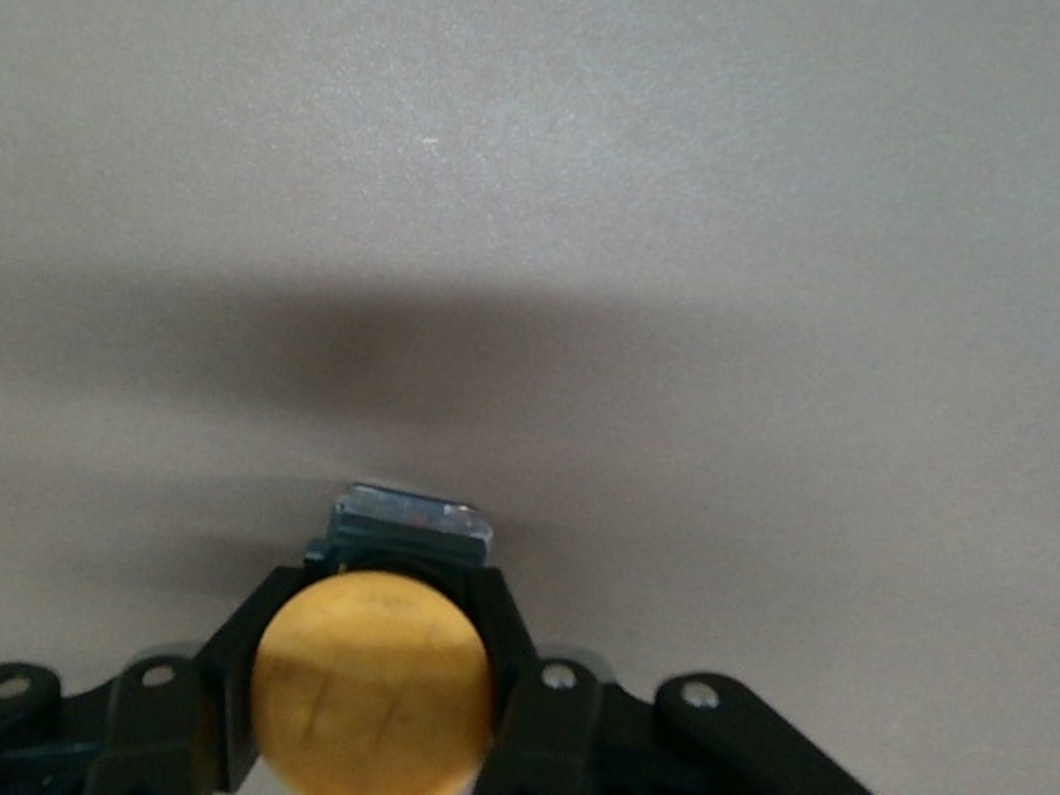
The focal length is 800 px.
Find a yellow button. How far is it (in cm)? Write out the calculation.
Position in the image: (370, 690)
Edge pixels: (251, 693), (490, 693)
Apparent size = 490 - 251 = 239 px
Actual size ≈ 3.8 cm
Distance from the camera = focal length * actual size / apparent size = 800 * 3.8 / 239 = 12.7 cm
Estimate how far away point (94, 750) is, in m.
0.105
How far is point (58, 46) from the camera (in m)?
0.188
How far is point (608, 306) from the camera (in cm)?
19.4
